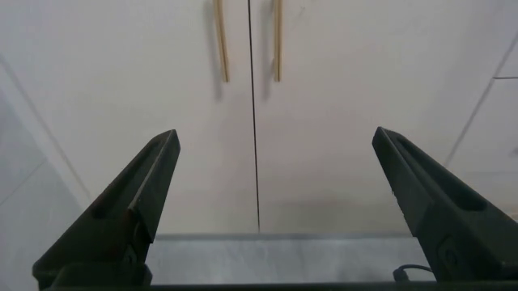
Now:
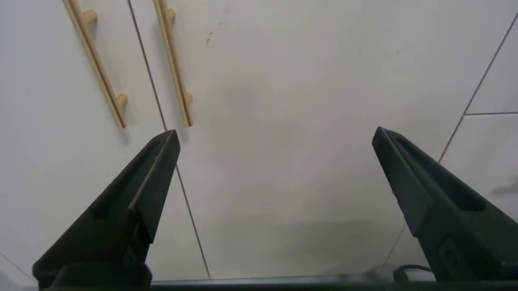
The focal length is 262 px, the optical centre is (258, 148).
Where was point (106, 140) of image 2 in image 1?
[204, 94]
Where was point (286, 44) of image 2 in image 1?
[355, 18]
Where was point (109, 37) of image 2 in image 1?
[229, 10]
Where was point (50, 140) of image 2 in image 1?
[160, 94]
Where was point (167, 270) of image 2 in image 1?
[221, 223]
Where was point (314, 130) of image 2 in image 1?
[365, 89]
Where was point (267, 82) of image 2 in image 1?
[336, 48]
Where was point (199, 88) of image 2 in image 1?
[285, 51]
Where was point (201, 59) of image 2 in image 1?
[292, 28]
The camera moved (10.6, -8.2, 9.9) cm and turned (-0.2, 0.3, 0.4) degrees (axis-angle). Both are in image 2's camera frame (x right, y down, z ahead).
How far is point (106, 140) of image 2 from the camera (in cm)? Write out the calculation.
Match in image 1: (204, 94)
Lens distortion: small
Without the rotation = (204, 94) rotated by (0.2, -0.3, -0.4) degrees = (202, 93)
Disparity in x = 202 - 106 = 96 px
Pixels from centre = 202 - 258 = -56 px
Depth = (focal length · move right - pixels from centre · move ahead) / disparity = (262 · 10.6 - (-56) · 9.9) / 96 = (2777.2 - (-554.4)) / 96 = 3331.6 / 96 = 34.7 cm
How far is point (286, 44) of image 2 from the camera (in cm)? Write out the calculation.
Match in image 1: (355, 18)
Lens distortion: small
Without the rotation = (355, 18) rotated by (0.2, -0.3, -0.4) degrees = (353, 16)
Disparity in x = 353 - 286 = 67 px
Pixels from centre = 353 - 258 = 95 px
Depth = (focal length · move right - pixels from centre · move ahead) / disparity = (262 · 10.6 - 95 · 9.9) / 67 = (2777.2 - 940.5) / 67 = 1836.7 / 67 = 27.4 cm
